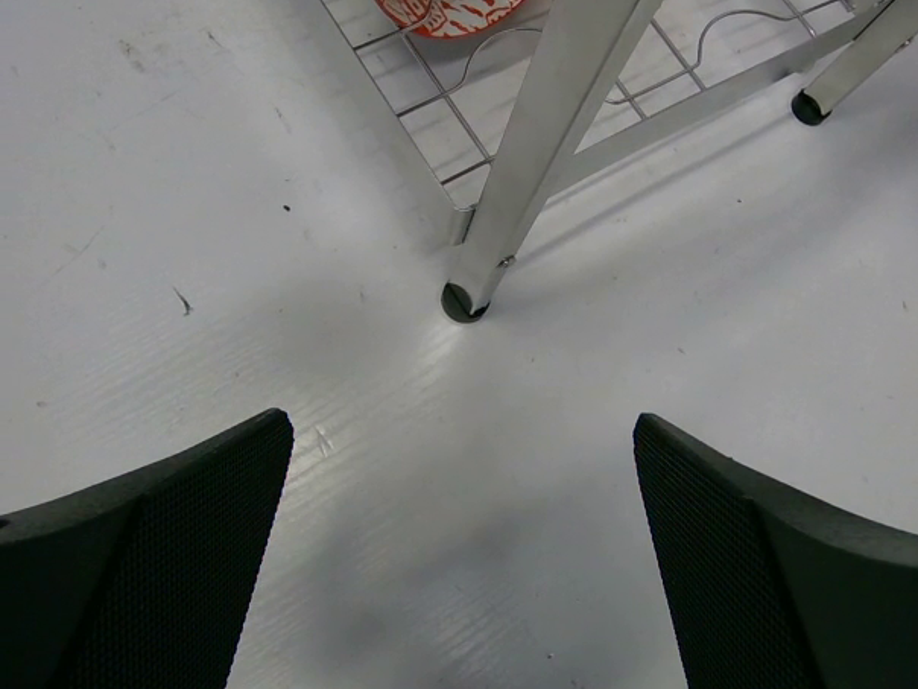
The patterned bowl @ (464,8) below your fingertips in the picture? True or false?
False.
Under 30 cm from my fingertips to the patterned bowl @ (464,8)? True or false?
True.
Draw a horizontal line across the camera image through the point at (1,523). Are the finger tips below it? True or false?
False.
